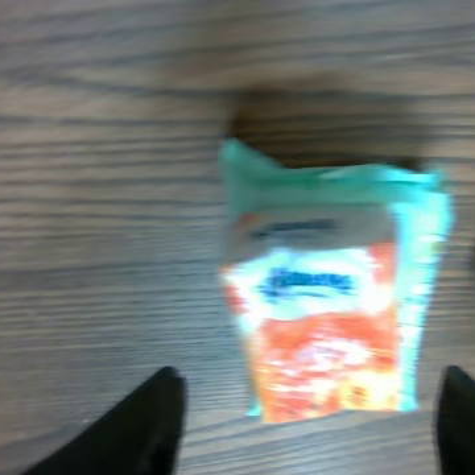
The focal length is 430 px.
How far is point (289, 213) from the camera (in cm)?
12.8
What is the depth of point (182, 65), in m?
0.139
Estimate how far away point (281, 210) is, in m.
0.129
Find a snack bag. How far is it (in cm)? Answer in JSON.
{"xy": [338, 228], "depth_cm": 12.2}
